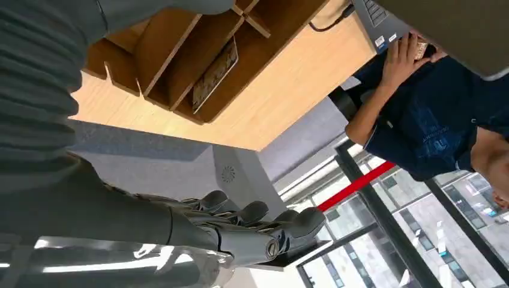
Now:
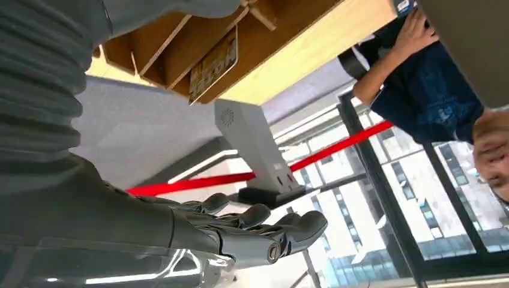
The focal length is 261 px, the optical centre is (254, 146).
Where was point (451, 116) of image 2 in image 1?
[447, 146]
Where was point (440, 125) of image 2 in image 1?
[438, 156]
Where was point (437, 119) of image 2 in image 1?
[434, 151]
